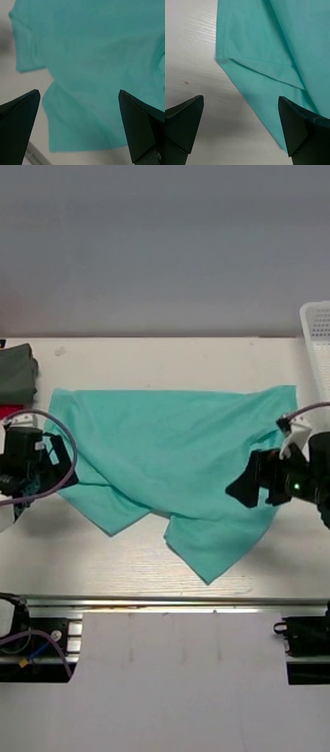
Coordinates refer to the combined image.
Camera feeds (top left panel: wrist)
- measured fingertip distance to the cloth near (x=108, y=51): 17.5 centimeters
